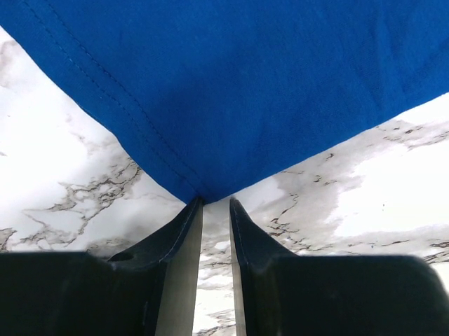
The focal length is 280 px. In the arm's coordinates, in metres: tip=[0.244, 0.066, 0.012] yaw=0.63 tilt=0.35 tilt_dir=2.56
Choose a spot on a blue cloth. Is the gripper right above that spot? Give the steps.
Blue cloth: at (219, 92)
Going straight down, the gripper lands at: (215, 202)
Error right in the picture ≈ 0.005 m
Error up in the picture ≈ 0.062 m
Picture right, in the arm's axes = (cos(yaw), sin(yaw)) = (cos(0.63), sin(0.63)) = (0.808, 0.589)
Picture up, in the arm's axes = (-sin(yaw), cos(yaw)) = (-0.589, 0.808)
Move = error right × picture right + error up × picture up = 0.005 × (0.808, 0.589) + 0.062 × (-0.589, 0.808) = (-0.032, 0.053) m
Goal = tip + move = (0.244, 0.066) + (-0.032, 0.053) = (0.212, 0.119) m
Distance to move = √((-0.032)² + 0.053²) = 0.062 m
Lined up (within 0.02 m)? 0.062 ≥ 0.02, so no
